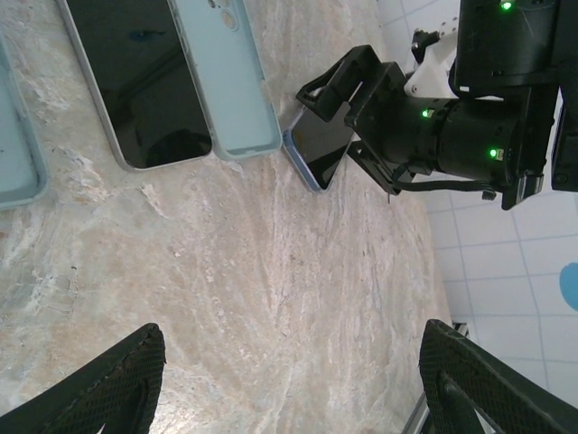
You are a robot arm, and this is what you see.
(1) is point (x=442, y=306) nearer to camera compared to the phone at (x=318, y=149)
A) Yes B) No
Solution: B
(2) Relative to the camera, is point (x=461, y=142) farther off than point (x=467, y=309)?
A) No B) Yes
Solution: A
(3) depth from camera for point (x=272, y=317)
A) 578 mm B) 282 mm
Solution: B
